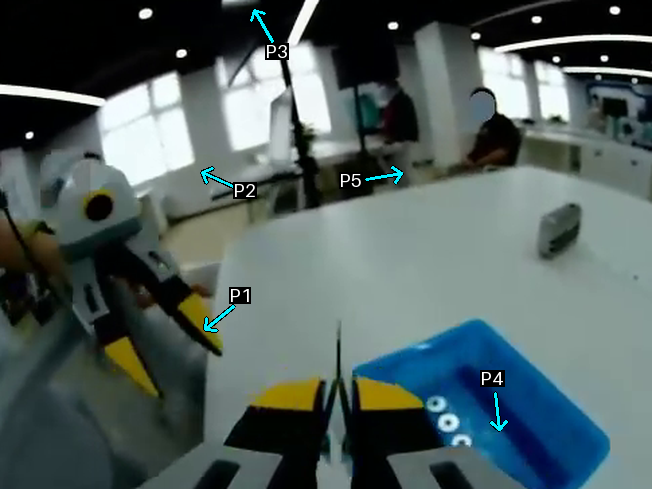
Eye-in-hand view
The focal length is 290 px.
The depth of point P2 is 13.1 feet.
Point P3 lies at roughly 1.8 feet from the camera.
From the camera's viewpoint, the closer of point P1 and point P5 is point P1.
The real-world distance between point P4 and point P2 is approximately 14.8 feet.
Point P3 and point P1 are 2.5 feet apart.
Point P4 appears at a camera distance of 0.5 feet.
